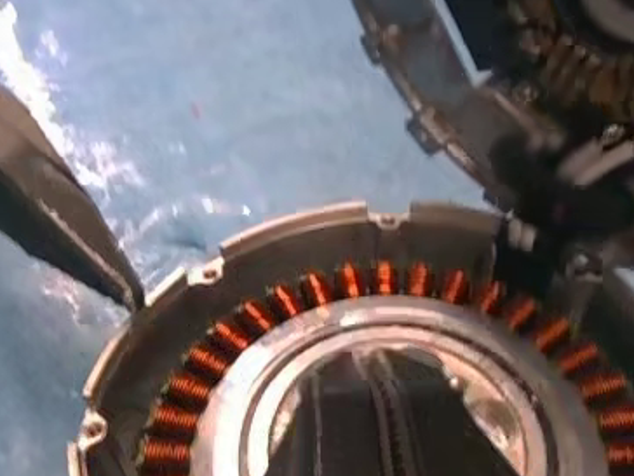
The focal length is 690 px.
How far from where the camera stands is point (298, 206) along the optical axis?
175 millimetres

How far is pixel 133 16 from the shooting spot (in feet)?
0.784

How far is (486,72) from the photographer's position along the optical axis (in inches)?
4.20

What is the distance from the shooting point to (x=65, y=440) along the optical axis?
13.4 centimetres

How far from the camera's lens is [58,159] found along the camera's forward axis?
11.8 centimetres

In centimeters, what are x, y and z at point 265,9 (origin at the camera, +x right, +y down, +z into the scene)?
(-1.8, -7.7, 23.9)

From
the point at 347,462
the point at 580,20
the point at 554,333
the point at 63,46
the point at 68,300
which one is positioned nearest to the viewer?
the point at 347,462

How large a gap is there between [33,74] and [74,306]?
99mm

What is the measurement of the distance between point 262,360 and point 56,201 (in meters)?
0.043

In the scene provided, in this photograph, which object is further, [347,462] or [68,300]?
[68,300]

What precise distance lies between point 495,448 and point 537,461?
0.034 meters

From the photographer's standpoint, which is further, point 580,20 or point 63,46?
point 63,46

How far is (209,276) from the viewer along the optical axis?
12.2 cm

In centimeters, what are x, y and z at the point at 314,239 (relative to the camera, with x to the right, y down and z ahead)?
(-0.1, 0.1, 12.5)

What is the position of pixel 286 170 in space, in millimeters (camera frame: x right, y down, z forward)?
(-8, -18, 184)

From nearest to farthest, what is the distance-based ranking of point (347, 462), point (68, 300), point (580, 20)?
point (347, 462) → point (580, 20) → point (68, 300)

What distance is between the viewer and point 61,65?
0.221 metres

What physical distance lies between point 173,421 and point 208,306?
23 millimetres

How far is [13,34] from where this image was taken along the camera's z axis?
23.6cm

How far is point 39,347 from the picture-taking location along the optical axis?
0.491 feet

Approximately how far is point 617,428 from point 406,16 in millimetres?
69

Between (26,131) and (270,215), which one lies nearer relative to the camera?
(26,131)

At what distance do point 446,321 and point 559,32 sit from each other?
47 mm
